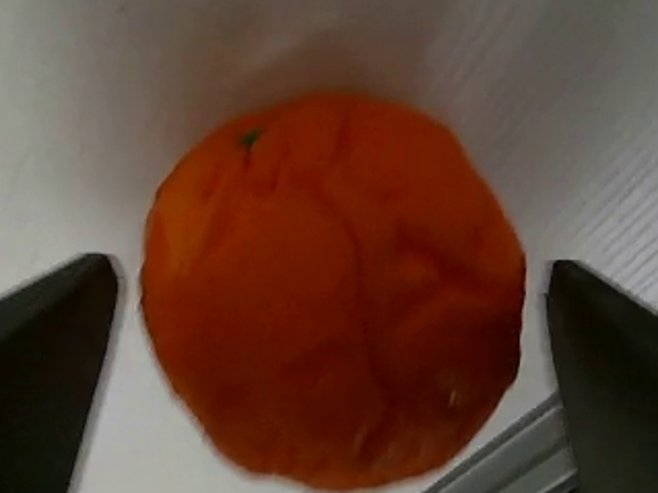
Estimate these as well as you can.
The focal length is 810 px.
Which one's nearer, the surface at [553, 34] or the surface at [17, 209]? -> surface at [553, 34]
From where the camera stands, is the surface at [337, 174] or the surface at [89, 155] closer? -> surface at [337, 174]
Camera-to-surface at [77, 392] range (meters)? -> 0.135
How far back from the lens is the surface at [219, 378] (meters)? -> 0.119
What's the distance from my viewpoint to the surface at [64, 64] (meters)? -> 0.137
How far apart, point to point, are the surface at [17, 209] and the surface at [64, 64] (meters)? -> 0.040
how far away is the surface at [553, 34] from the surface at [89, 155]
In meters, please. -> 0.088
